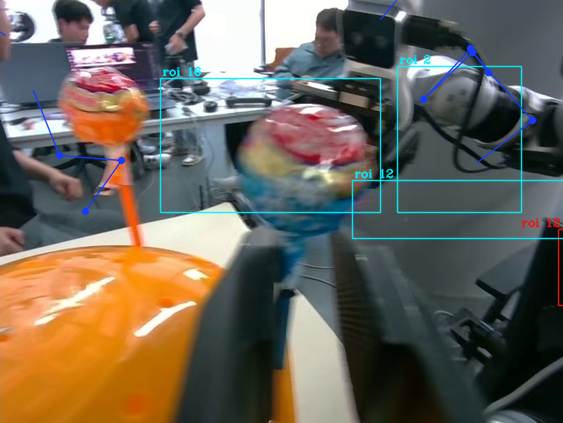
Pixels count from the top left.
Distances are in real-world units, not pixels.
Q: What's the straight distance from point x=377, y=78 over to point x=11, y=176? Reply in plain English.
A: I get 979 millimetres.
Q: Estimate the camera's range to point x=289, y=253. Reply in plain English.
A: Point x=289, y=253 sits about 89 millimetres away.
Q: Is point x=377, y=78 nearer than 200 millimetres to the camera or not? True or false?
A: false
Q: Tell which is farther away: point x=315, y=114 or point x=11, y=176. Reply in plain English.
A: Point x=11, y=176 is farther.
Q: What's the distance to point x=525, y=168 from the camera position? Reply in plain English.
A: The depth is 362 millimetres.
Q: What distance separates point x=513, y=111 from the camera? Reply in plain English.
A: About 324 millimetres.
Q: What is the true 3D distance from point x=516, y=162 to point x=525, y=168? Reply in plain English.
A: Looks like 11 millimetres.
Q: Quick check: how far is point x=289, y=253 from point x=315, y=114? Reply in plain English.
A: The distance is about 41 millimetres.
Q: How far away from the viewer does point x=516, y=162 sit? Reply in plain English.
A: Somewhere near 363 millimetres.
